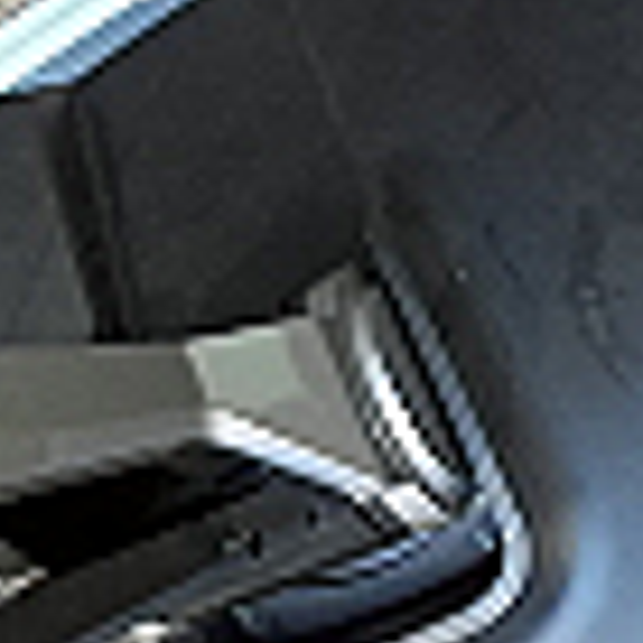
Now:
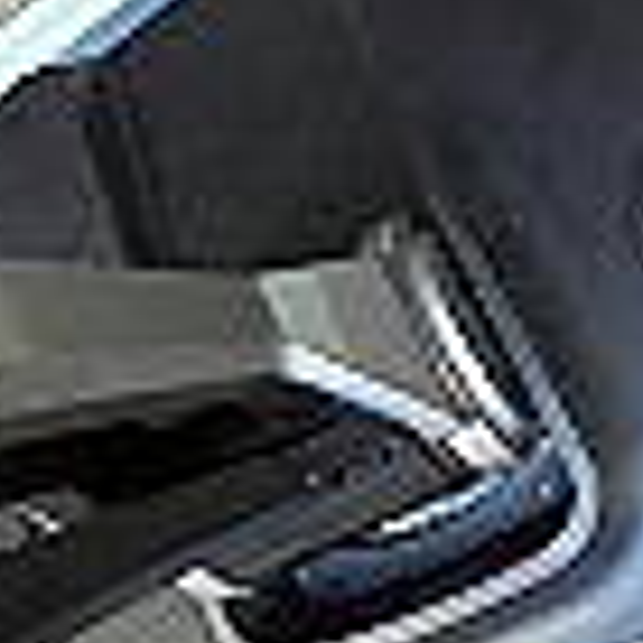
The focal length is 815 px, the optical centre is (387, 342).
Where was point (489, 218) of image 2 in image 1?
[436, 273]
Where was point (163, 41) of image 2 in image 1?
[134, 71]
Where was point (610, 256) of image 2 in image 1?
[553, 317]
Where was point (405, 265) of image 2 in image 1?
[345, 321]
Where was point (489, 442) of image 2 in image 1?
[421, 503]
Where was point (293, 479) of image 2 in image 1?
[206, 551]
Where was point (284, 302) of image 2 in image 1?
[210, 368]
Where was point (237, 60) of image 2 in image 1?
[206, 96]
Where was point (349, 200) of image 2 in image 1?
[307, 243]
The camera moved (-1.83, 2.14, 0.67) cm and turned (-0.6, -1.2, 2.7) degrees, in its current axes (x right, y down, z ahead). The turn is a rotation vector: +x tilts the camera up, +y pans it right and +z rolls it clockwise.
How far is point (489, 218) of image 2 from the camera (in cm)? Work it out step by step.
Same point in image 1: (436, 273)
Lens distortion: small
With the camera's turn undone = (436, 273) rotated by (0.6, 1.2, -2.7) degrees = (450, 262)
Disparity in y = 262 - 218 = 44 px
Pixels from centre = 262 - 342 = -80 px
Depth = (focal length * move down - pixels from centre * move ahead) / disparity = (815 * 2.14 - (-80) * 0.67) / 44 = (1744.1 - (-53.6)) / 44 = 1797.7 / 44 = 40.9 cm
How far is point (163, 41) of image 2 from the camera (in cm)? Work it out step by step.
Same point in image 1: (134, 71)
Lens distortion: small
With the camera's turn undone = (134, 71) rotated by (0.6, 1.2, -2.7) degrees = (139, 75)
Disparity in y = 75 - 41 = 34 px
Pixels from centre = 75 - 342 = -267 px
Depth = (focal length * move down - pixels from centre * move ahead) / disparity = (815 * 2.14 - (-267) * 0.67) / 34 = (1744.1 - (-178.89)) / 34 = 1922.99 / 34 = 56.6 cm
